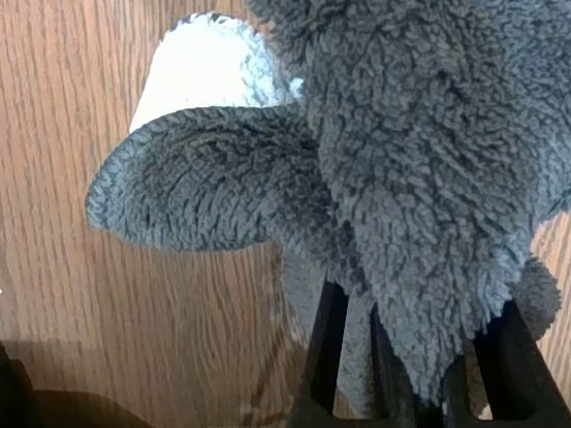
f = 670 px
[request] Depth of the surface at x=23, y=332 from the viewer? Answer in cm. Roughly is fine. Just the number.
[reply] 54
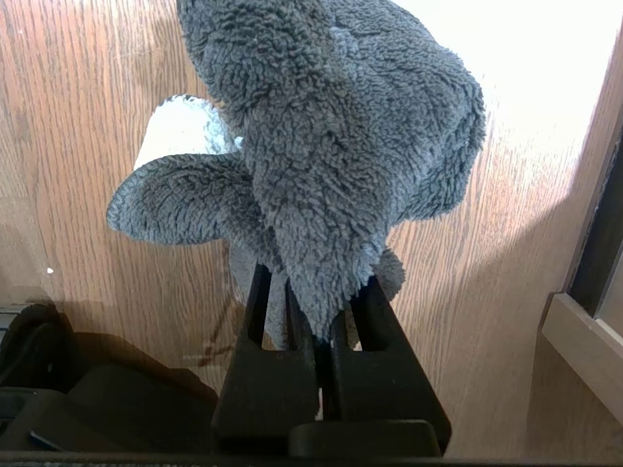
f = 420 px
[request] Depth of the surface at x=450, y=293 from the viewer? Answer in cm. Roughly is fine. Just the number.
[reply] 52
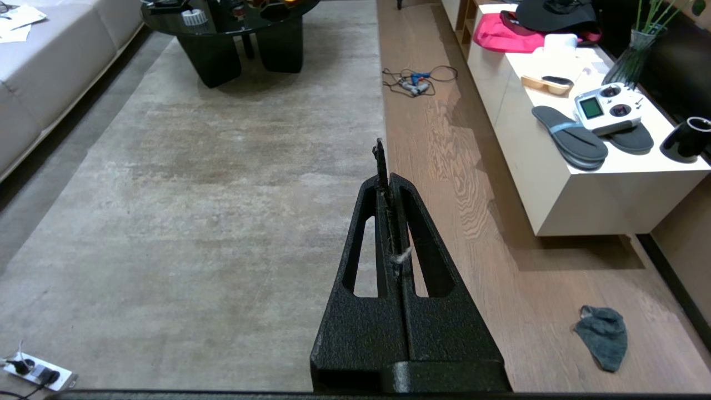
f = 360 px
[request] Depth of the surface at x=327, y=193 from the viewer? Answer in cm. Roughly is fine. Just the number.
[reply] 147
